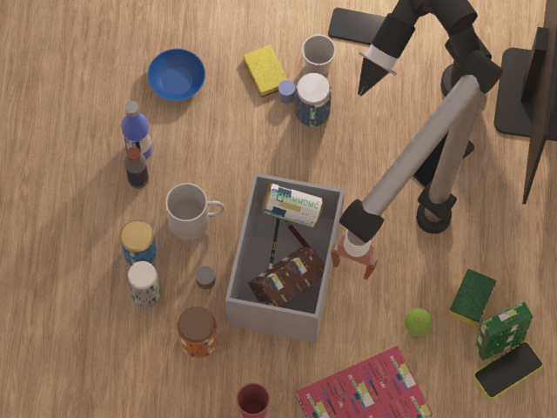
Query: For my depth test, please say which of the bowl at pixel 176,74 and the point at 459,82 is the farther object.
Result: The bowl at pixel 176,74
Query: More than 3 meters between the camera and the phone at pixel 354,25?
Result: Yes
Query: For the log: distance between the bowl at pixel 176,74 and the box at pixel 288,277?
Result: 0.63 meters
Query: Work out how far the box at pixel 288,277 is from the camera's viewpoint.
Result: 4.09 meters
